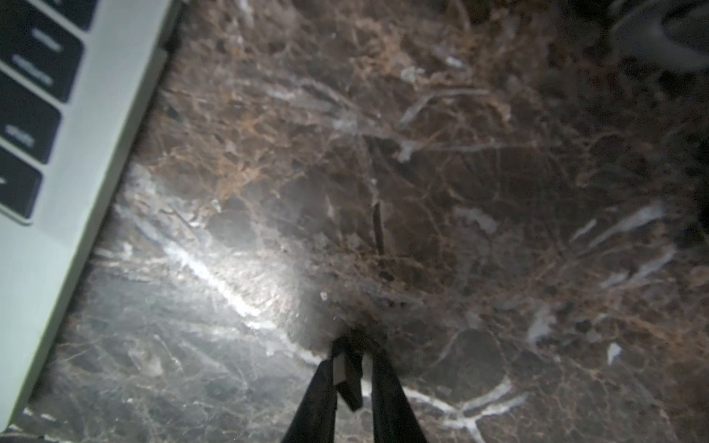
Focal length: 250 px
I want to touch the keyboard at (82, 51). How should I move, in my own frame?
left by 7.0 cm, up by 9.7 cm, forward by 1.3 cm

